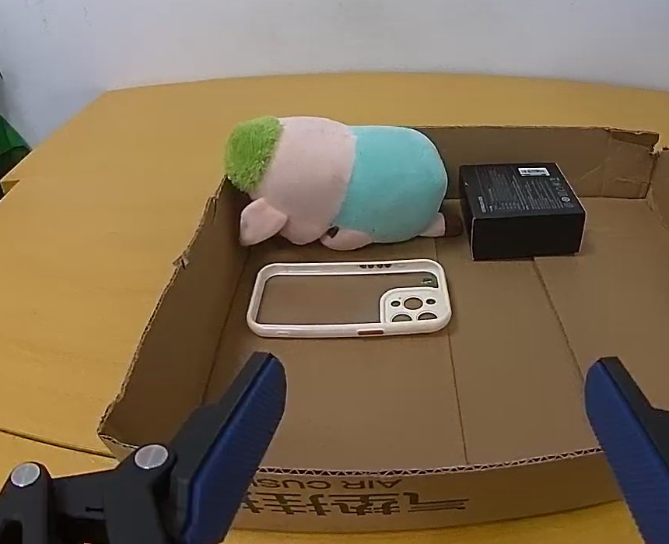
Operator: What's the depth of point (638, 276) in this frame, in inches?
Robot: About 14.2 inches from the camera.
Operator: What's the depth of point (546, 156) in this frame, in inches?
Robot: About 17.6 inches from the camera.
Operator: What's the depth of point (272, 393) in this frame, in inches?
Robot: About 4.5 inches from the camera.
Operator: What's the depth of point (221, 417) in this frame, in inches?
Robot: About 3.7 inches from the camera.
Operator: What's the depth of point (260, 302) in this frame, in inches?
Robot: About 14.7 inches from the camera.
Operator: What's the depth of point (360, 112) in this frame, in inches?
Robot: About 27.1 inches from the camera.
